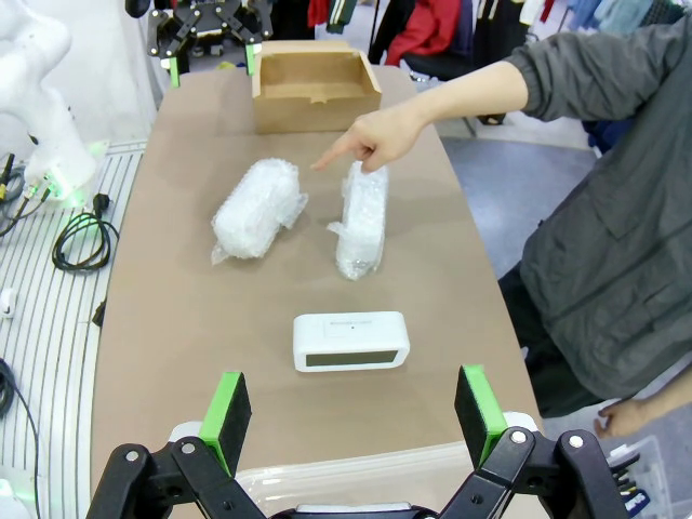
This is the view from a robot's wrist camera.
which is nearer, the spot at pixel (580, 161) or the spot at pixel (315, 261)
Format: JSON
Answer:
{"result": "spot at pixel (315, 261)"}
Which lies at a shorter distance from the camera: the spot at pixel (559, 72) or the spot at pixel (95, 229)? Format: JSON
Answer:
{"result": "spot at pixel (559, 72)"}
In terms of distance from the camera, does the spot at pixel (209, 145) exceed the spot at pixel (642, 287)? Format: JSON
Answer:
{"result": true}
How much distance separates the camera from the spot at pixel (159, 26), in cm? A rough figure will do. Format: JSON
Answer:
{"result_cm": 35}
